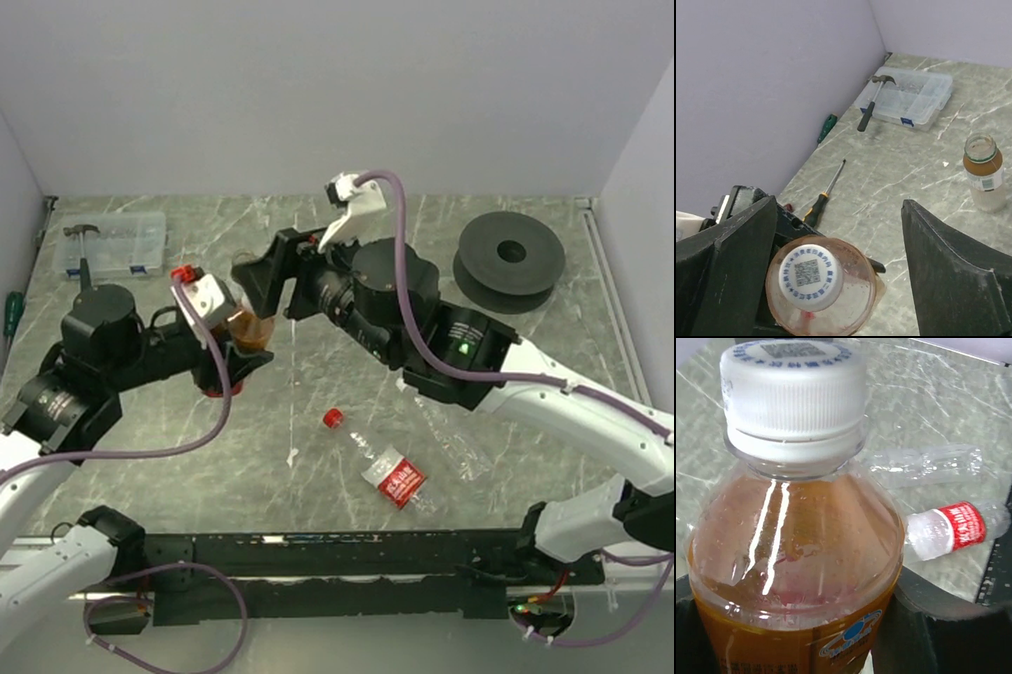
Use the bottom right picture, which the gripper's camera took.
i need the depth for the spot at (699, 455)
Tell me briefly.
The range from the camera to the spot at (699, 455) is 529 mm.
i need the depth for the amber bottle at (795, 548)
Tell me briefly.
The range from the camera to the amber bottle at (795, 548) is 64 mm.
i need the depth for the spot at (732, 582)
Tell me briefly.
The range from the camera to the spot at (732, 582) is 64 mm.
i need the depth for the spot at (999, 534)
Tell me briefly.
The range from the camera to the spot at (999, 534) is 433 mm.
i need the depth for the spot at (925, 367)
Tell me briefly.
The range from the camera to the spot at (925, 367) is 649 mm.
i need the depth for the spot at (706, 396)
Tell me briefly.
The range from the camera to the spot at (706, 396) is 598 mm.
